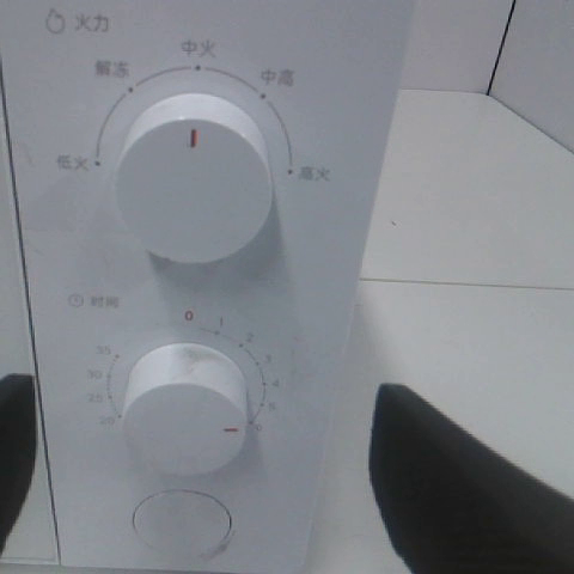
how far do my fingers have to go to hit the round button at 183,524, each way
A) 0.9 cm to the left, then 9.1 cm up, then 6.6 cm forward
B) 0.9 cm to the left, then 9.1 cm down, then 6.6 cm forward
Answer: B) 0.9 cm to the left, then 9.1 cm down, then 6.6 cm forward
